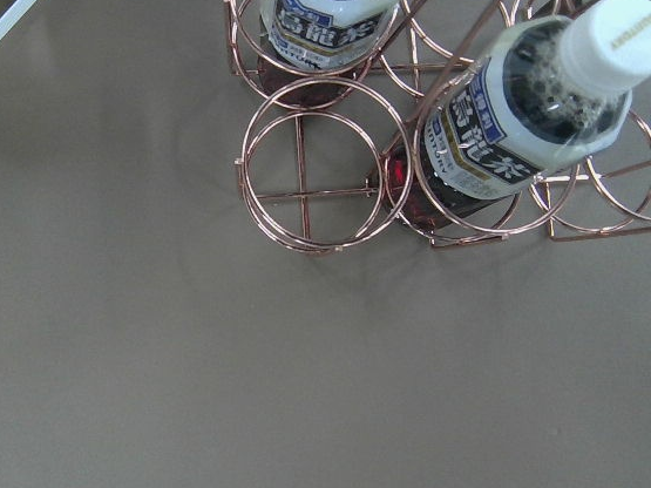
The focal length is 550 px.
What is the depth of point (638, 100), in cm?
40.5
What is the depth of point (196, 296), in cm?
38.1
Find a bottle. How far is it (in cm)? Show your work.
Position in the image: (542, 101)
Edges: (508, 30), (574, 163)
Span in the image = sqrt((574 - 508)**2 + (163 - 30)**2) = 148 px
True span ~ 6.0 cm
Depth = focal length * true span / span in the image = 550 * 6.0 / 148 = 22.3 cm
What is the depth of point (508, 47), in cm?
21.5
